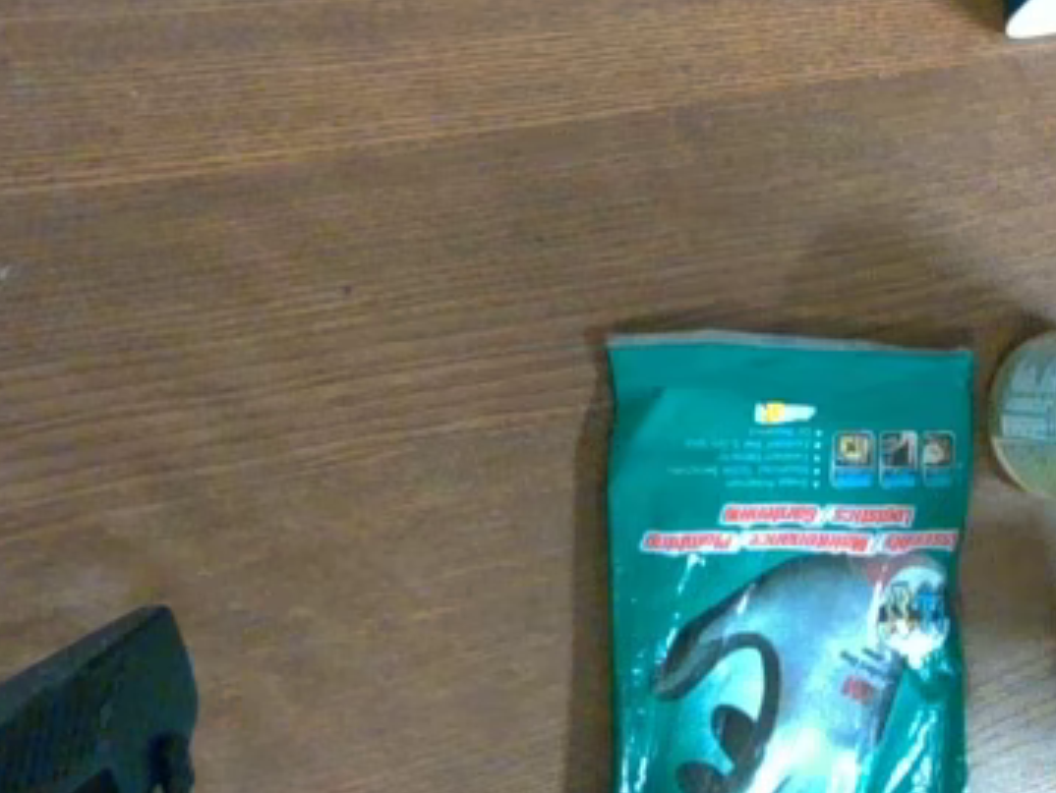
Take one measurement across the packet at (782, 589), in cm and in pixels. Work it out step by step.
Physical size ≈ 12.6 cm
Edges: (612, 589), (954, 589)
Apparent size = 954 − 612 = 342 px
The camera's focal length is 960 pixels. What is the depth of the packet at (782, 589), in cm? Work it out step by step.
Distance from the camera = focal length × physical size ÷ apparent size = 960 × 12.6 ÷ 342 = 35.4 cm
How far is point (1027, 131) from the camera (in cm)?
39.3
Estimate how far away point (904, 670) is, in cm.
34.7
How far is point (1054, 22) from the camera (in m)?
0.386
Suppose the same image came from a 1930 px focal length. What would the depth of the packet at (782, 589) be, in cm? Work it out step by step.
Distance from the camera = focal length × physical size ÷ apparent size = 1930 × 12.6 ÷ 342 = 71.1 cm
